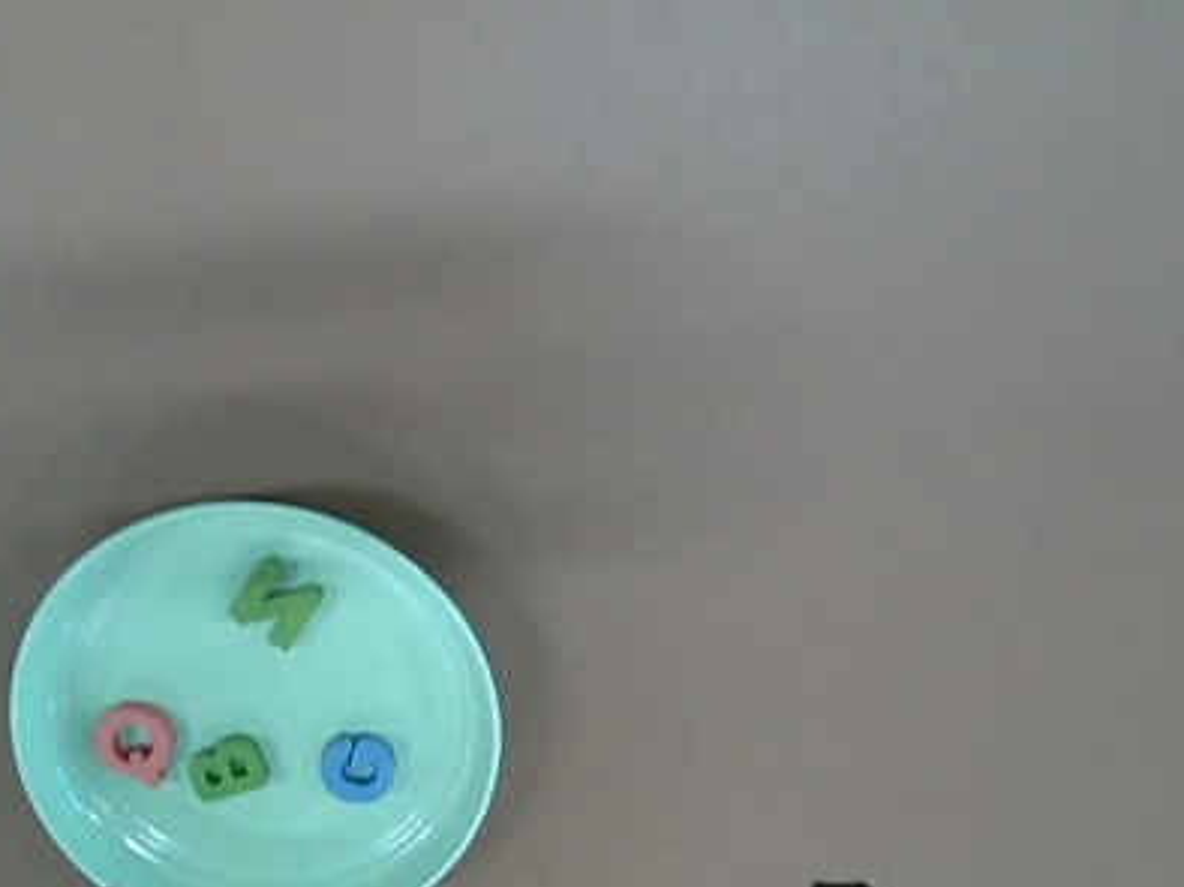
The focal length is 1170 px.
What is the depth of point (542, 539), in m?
0.476
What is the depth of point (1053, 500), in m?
0.473
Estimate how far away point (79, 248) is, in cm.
44.3
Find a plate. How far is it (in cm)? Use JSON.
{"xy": [280, 861], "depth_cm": 50.7}
